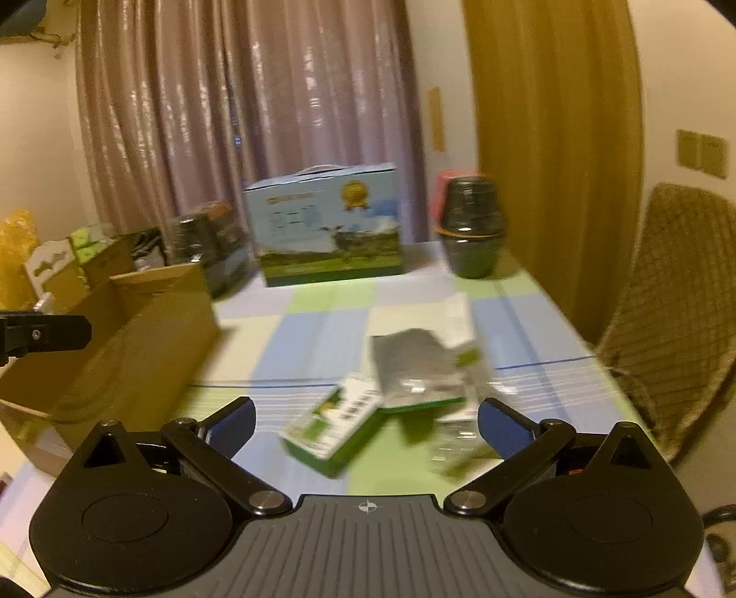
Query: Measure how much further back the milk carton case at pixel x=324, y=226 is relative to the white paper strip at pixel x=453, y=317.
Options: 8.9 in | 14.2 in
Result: 8.9 in
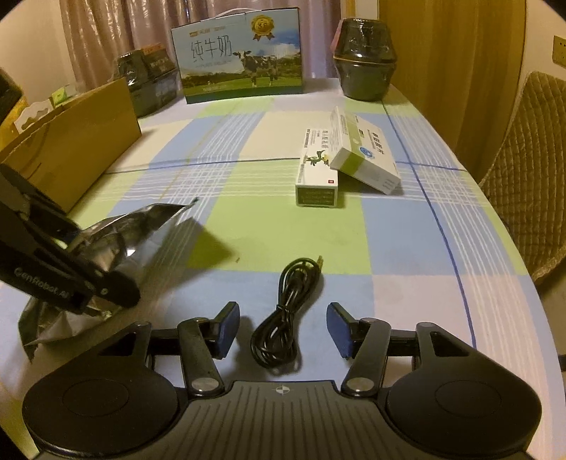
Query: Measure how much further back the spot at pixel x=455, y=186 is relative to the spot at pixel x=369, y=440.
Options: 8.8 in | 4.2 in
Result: 8.8 in
